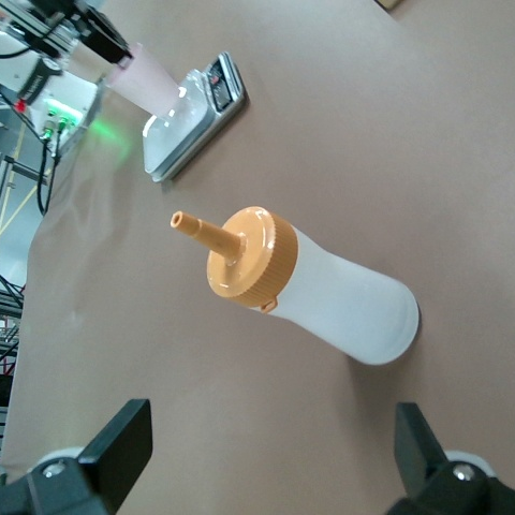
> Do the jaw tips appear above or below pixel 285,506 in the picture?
above
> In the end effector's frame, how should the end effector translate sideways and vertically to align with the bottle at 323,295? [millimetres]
right: 23 / up: 30
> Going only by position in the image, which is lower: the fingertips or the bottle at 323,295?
the fingertips
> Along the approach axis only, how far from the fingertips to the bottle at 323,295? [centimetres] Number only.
8.0
